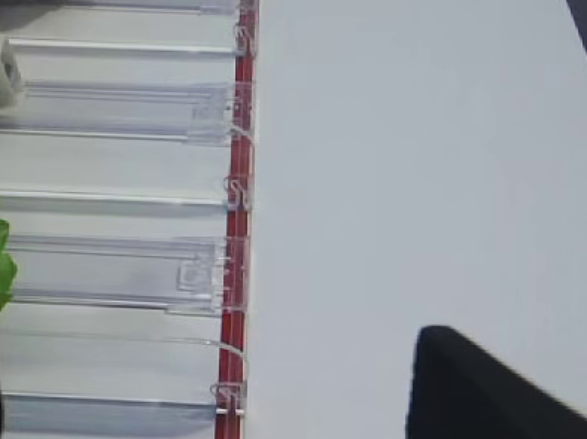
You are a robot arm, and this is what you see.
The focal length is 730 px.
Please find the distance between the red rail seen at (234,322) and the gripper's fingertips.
191 millimeters
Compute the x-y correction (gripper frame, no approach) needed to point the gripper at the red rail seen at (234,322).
10 millimeters to the right, then 92 millimeters down
